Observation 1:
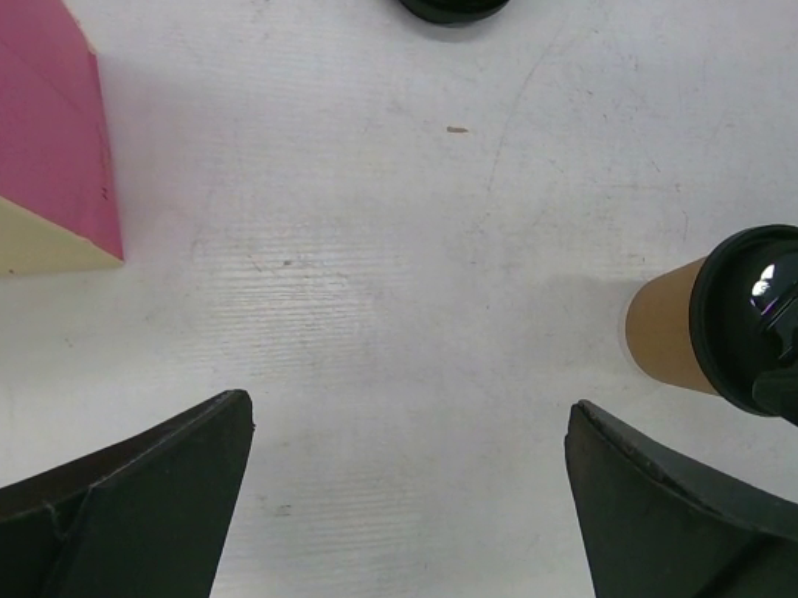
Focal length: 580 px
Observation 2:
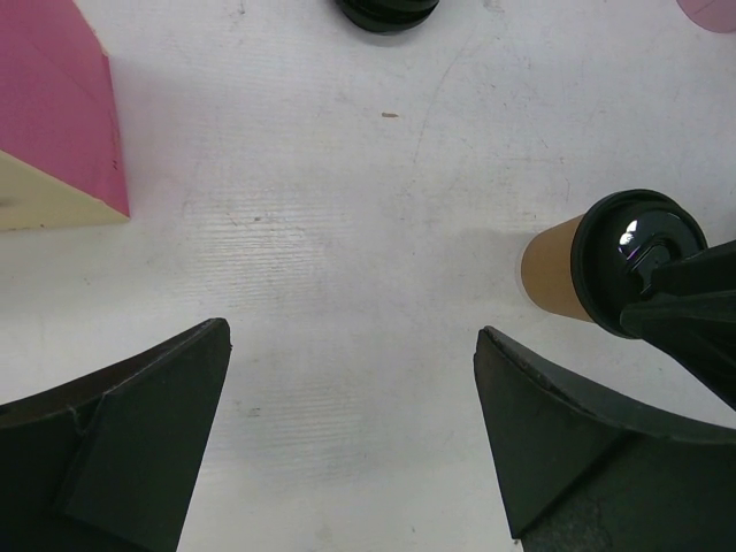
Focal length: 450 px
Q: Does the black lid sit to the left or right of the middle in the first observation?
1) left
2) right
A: 2
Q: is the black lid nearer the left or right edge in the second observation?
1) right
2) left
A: 1
